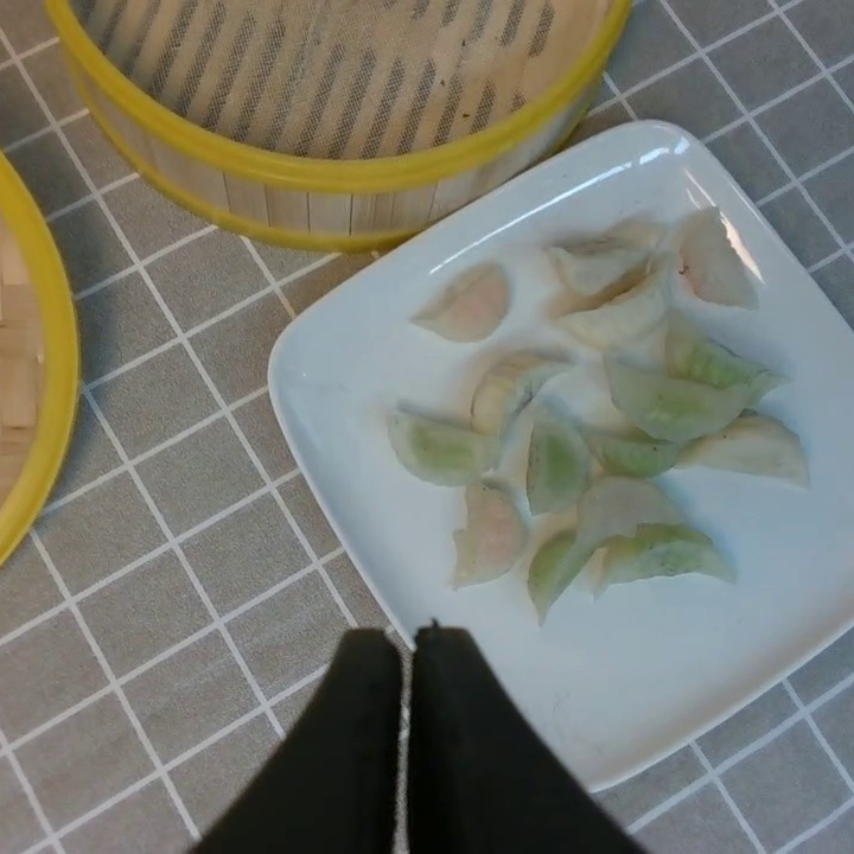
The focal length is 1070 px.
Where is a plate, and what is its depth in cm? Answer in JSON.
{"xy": [647, 662], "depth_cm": 44.7}
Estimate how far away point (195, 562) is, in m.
0.449
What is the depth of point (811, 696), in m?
0.453
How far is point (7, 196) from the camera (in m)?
0.429
